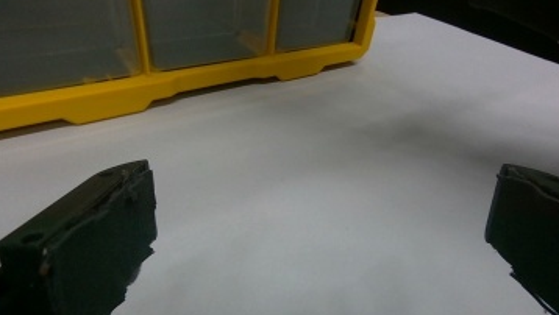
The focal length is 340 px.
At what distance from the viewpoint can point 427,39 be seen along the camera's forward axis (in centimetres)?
52.8

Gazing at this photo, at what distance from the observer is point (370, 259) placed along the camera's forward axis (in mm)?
190

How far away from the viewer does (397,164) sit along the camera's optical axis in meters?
0.262

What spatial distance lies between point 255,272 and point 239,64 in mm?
205

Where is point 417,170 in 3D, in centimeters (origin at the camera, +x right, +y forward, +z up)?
(10.7, 25.9, -1.0)

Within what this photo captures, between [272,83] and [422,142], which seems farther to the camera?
[272,83]

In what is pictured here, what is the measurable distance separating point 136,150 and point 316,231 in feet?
0.451

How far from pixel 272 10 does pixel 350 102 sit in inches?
4.46

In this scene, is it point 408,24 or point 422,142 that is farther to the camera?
point 408,24

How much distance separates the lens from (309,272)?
7.04 inches

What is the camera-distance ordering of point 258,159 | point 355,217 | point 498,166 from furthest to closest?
point 498,166
point 258,159
point 355,217

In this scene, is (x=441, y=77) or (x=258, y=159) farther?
(x=441, y=77)

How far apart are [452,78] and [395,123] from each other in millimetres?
162

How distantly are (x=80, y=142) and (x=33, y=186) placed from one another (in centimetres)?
4.6

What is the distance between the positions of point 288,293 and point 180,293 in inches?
2.05

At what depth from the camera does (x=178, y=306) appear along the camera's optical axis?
0.516ft

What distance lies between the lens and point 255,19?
309 mm

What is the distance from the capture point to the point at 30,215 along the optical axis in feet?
0.615

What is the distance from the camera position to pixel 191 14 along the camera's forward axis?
10.81 inches

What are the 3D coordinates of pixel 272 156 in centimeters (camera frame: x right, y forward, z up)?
(-0.5, 25.3, 0.1)

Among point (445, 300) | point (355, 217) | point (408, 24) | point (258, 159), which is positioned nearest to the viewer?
point (445, 300)

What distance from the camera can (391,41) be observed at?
502 millimetres

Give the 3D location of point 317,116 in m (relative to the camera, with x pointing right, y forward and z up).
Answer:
(0.035, 0.306, 0.037)
